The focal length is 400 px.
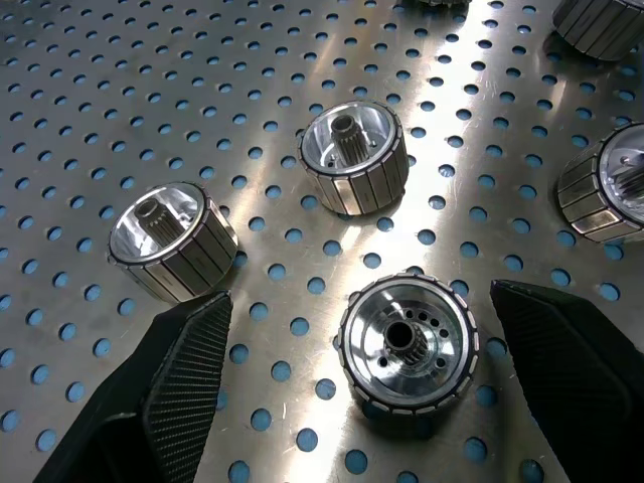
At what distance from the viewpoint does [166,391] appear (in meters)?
0.065

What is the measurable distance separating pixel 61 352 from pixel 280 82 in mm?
139

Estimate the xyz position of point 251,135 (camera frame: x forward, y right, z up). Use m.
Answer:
(0.168, -0.031, 0.047)

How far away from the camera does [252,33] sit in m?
0.197

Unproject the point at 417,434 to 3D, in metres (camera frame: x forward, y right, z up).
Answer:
(0.112, 0.027, -0.054)

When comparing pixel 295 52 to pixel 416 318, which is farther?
pixel 295 52

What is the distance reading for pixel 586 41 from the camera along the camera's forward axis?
0.535 feet

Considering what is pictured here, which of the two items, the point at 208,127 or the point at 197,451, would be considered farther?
the point at 208,127

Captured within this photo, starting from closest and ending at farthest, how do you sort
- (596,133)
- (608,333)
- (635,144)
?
(608,333) < (635,144) < (596,133)

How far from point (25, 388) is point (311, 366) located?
0.094 metres

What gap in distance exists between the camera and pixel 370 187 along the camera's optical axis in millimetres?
132

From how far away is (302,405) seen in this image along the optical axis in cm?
11.8

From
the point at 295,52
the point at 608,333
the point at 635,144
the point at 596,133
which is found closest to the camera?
the point at 608,333

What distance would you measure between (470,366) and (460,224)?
58mm

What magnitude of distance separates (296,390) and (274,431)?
0.042 ft

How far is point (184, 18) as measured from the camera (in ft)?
0.681

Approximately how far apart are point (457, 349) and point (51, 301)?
0.453 feet

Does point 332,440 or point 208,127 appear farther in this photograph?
point 208,127

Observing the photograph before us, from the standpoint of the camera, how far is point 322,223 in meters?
0.146

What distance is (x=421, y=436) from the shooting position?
112mm

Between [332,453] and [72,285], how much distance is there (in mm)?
109

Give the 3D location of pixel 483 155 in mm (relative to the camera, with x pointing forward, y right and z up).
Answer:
(153, 62, 35)

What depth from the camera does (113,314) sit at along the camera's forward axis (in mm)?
136
